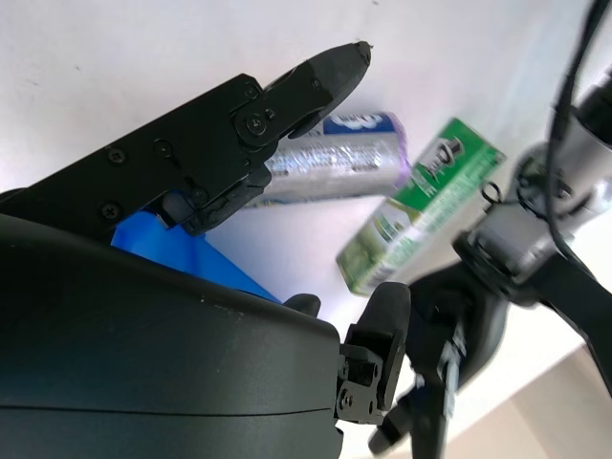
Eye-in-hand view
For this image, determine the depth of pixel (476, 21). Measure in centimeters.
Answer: Around 20.4 centimeters.
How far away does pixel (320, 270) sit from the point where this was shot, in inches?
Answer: 12.5 inches from the camera.
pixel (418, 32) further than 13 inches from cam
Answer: no
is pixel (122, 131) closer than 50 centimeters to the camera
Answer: yes
